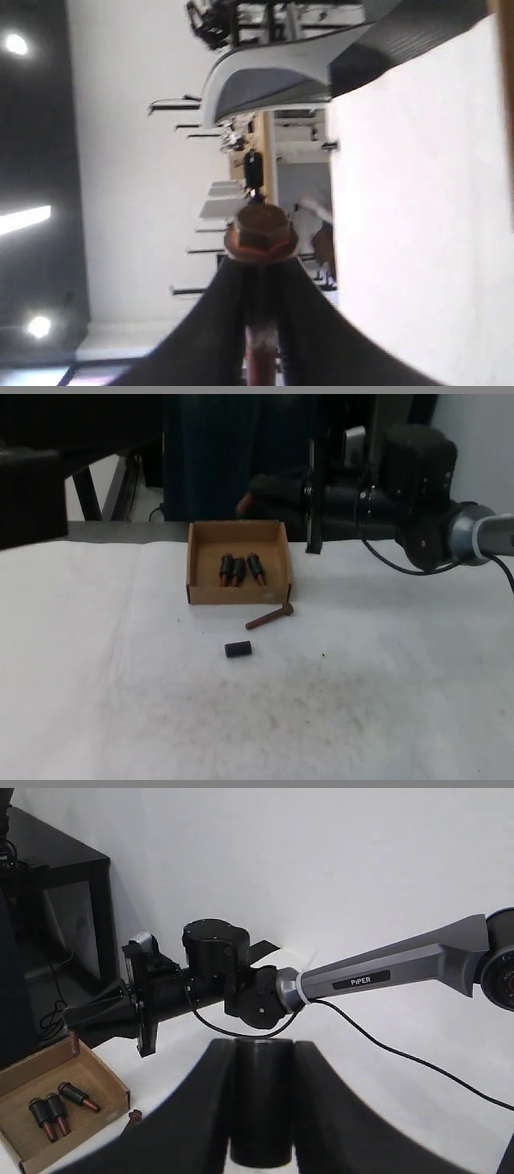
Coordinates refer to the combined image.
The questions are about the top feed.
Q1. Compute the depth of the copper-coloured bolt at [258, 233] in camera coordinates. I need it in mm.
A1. 97 mm

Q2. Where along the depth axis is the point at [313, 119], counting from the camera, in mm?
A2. 3118 mm

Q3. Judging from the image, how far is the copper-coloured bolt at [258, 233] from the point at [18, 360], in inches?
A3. 188.7 in

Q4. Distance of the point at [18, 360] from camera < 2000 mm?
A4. no

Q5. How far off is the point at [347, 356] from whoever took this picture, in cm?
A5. 6.8 cm

